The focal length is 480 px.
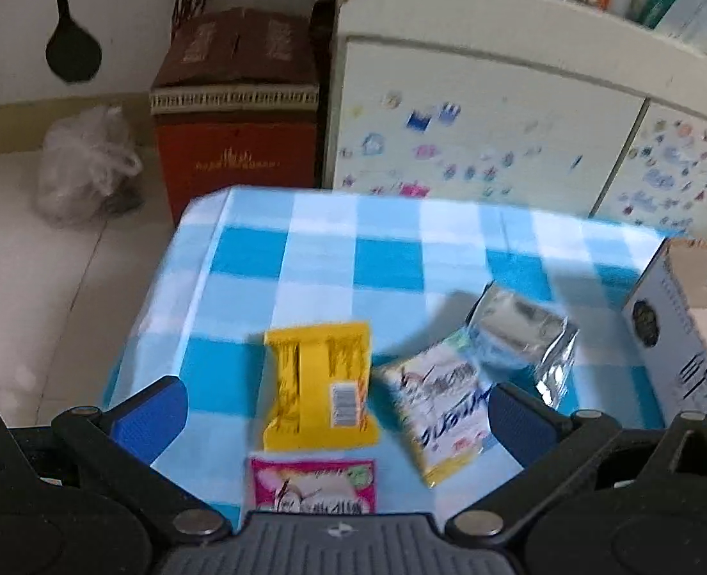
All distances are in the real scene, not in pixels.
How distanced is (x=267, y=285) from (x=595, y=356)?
257 mm

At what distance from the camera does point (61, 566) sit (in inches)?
1.80

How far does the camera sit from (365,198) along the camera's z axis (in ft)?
1.372

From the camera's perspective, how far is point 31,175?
2.659ft

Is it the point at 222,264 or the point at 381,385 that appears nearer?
the point at 381,385

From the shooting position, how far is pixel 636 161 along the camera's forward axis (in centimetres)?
38.9

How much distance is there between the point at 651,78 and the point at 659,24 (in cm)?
5.0

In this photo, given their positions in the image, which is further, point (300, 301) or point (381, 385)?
point (300, 301)

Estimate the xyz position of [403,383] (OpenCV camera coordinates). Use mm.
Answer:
(30, 59, 286)

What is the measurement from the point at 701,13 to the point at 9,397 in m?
0.899

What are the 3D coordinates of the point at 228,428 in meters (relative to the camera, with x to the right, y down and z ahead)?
(-0.075, 0.086, 0.274)

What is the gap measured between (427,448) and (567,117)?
28.9 centimetres

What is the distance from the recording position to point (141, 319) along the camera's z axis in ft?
1.075

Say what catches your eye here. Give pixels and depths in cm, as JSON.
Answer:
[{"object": "blue-checked tablecloth", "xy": [329, 268], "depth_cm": 36.4}]

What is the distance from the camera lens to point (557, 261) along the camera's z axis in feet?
1.298

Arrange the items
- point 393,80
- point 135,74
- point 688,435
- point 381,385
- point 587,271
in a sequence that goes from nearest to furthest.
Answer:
point 688,435 < point 381,385 < point 393,80 < point 587,271 < point 135,74

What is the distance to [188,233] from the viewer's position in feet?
1.231

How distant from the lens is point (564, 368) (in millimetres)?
302
